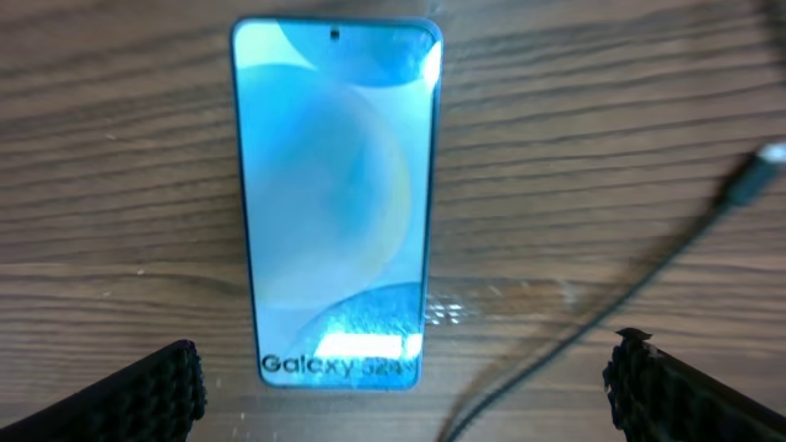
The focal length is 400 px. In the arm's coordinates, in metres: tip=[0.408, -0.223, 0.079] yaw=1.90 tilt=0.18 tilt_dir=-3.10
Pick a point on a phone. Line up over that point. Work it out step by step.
Phone: at (337, 77)
Where the gripper would land: (383, 252)
Gap right in the image ≈ -0.017 m
Gap up in the image ≈ 0.068 m
Image right, in the arm's axes = (cos(yaw), sin(yaw)) = (cos(1.90), sin(1.90)) = (-0.323, 0.946)
Image up, in the arm's axes = (-sin(yaw), cos(yaw)) = (-0.946, -0.323)
Move = gap right × image right + gap up × image up = -0.017 × (-0.323, 0.946) + 0.068 × (-0.946, -0.323) = (-0.059, -0.038) m
Target = tip + move = (0.408, -0.223) + (-0.059, -0.038) = (0.349, -0.261) m
Distance to move = √((-0.059)² + (-0.038)²) = 0.070 m
Lined up already (within 0.02 m)? 0.070 ≥ 0.02, so no
